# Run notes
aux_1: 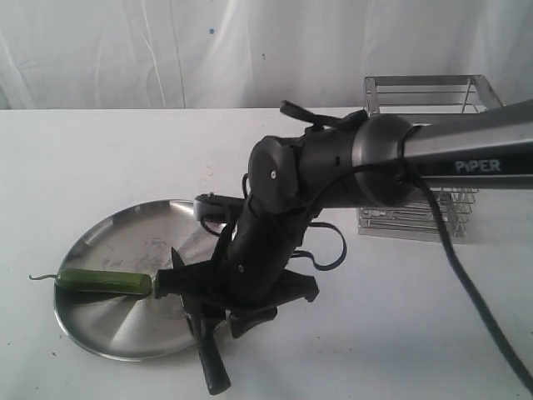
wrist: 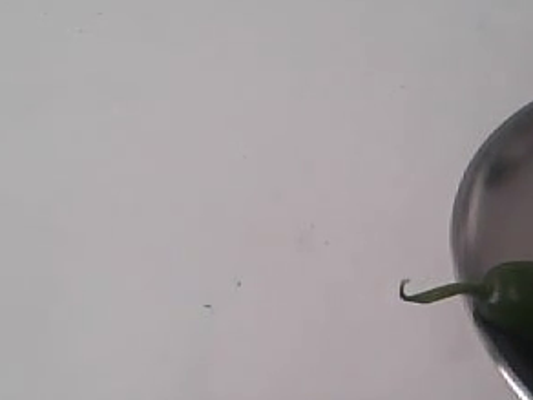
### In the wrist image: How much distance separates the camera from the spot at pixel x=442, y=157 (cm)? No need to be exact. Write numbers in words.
Thirty-eight centimetres

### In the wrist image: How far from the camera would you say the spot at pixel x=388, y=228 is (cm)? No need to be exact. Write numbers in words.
Thirty-four centimetres

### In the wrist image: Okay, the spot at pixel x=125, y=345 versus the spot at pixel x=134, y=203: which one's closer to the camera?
The spot at pixel x=125, y=345

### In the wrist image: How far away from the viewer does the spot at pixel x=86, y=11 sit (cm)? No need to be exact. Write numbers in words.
Fifty centimetres

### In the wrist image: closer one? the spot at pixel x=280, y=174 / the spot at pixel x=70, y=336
The spot at pixel x=70, y=336

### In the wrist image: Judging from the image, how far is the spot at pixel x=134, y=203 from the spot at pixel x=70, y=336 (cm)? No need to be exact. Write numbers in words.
Seven centimetres

